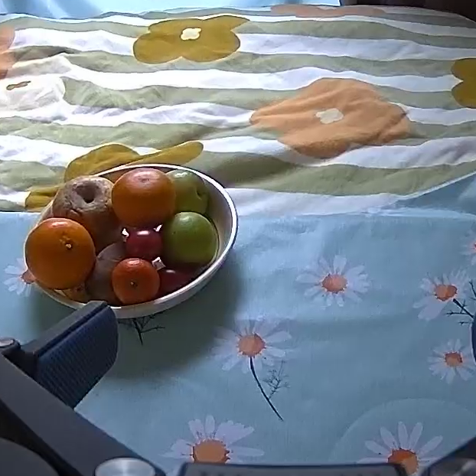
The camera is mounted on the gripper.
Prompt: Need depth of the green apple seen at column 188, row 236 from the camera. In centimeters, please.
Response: 47.7

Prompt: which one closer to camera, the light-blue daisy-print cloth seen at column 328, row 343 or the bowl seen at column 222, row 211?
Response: light-blue daisy-print cloth

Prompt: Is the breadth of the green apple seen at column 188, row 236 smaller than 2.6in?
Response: Yes

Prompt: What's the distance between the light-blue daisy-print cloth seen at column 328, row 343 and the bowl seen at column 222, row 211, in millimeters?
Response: 166

